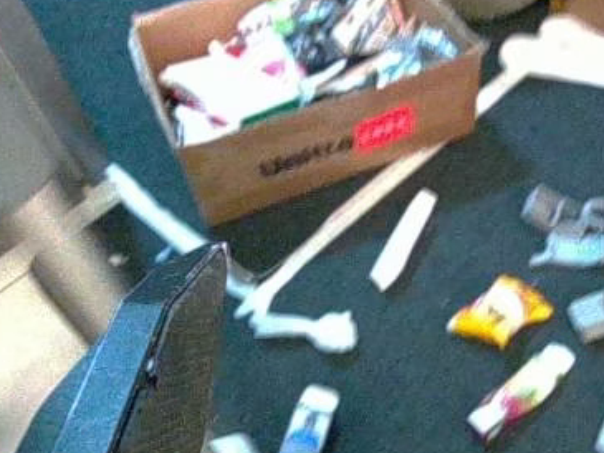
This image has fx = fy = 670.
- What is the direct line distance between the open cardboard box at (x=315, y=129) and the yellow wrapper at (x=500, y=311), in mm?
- approx. 362 millimeters
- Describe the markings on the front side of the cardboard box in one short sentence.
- It has dark lettering next to a red rectangle with lighter markings.
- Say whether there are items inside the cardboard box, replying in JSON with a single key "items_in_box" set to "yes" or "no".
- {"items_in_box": "yes"}
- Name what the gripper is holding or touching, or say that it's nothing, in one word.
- Nothing
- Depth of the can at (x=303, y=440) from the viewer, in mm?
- approx. 830 millimeters
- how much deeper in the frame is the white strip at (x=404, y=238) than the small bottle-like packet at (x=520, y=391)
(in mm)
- approx. 142 millimeters
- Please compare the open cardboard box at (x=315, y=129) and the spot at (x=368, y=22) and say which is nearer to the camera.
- the open cardboard box at (x=315, y=129)
